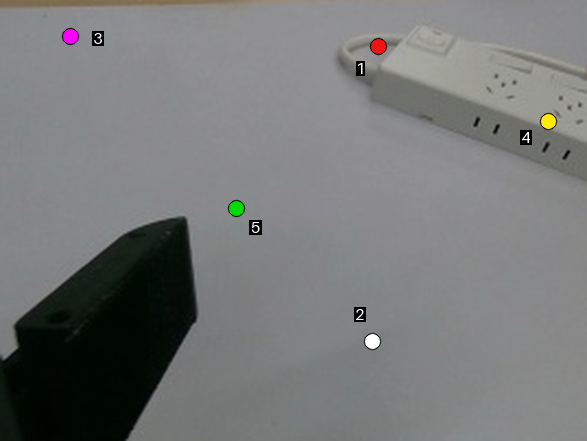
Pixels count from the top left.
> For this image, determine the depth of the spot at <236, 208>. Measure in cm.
22 centimetres
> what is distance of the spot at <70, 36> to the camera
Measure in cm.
33 centimetres
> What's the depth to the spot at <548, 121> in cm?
26 centimetres
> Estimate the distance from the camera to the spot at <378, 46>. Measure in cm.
36 centimetres
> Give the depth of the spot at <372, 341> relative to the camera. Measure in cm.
18 centimetres
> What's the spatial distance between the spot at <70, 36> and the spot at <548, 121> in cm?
31 centimetres
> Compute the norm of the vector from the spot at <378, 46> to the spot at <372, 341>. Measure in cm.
26 centimetres
